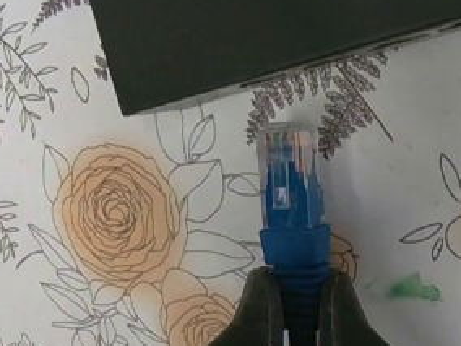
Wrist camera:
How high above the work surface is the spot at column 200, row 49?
It's 0.9 inches up.

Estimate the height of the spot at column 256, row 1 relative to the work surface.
It's 1.0 inches up.

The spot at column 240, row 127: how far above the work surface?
It's 0.0 inches up.

